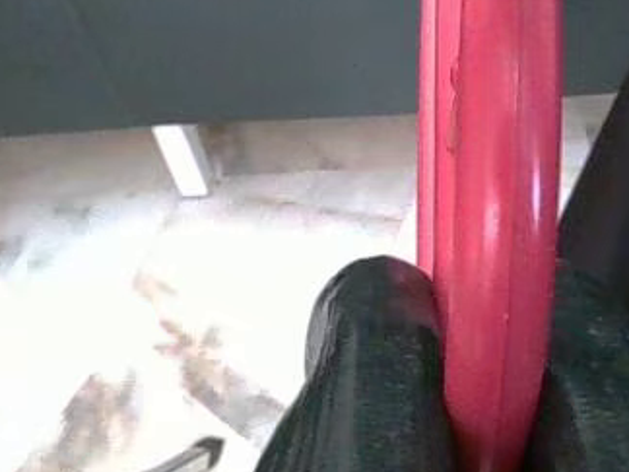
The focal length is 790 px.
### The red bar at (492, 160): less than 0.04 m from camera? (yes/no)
No

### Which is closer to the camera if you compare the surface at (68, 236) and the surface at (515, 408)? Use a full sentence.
Comparing the surface at (68, 236) with the surface at (515, 408), the nearer to the camera is the surface at (515, 408).

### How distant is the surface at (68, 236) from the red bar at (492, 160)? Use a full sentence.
The vector from the red bar at (492, 160) to the surface at (68, 236) has a length of 1.080 m.

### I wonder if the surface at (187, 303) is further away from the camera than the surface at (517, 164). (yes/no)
Yes

